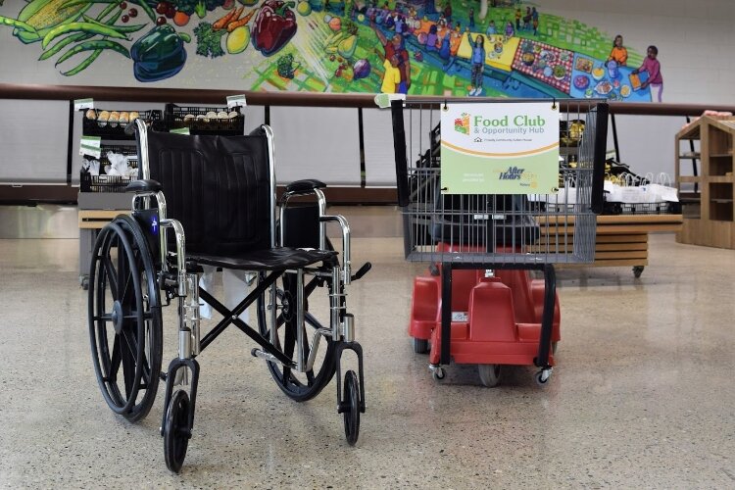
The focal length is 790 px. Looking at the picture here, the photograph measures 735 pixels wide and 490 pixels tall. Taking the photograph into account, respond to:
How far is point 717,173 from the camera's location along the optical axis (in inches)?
368

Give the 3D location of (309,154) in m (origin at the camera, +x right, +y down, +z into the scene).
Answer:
(-0.82, -1.27, 11.08)

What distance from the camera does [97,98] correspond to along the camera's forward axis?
10.5m

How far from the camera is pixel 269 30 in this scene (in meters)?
11.0

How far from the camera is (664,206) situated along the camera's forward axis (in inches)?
245

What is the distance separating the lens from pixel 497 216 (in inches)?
113

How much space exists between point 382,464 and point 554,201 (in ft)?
4.11

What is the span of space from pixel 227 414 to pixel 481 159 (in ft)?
4.01

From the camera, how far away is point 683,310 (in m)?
4.65

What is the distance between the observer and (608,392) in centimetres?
287

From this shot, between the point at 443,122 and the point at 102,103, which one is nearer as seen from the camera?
the point at 443,122

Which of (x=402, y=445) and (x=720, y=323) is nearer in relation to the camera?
(x=402, y=445)

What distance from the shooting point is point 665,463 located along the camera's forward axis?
2.15m

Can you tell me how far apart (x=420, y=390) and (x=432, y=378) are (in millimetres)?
178

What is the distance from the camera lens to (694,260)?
24.9 ft

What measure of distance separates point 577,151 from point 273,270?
4.30ft

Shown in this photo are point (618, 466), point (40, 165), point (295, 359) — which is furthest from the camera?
point (40, 165)

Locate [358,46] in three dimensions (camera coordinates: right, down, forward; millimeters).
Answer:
(-133, -2832, 11250)

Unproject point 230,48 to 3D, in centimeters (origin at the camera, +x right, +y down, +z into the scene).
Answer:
(-190, -273, 1095)

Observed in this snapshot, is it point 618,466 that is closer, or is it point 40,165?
point 618,466

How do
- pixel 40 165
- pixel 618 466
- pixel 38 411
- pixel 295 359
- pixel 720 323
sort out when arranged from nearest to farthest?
pixel 618 466, pixel 38 411, pixel 295 359, pixel 720 323, pixel 40 165

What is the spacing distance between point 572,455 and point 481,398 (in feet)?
2.02

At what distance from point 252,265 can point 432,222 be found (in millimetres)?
819
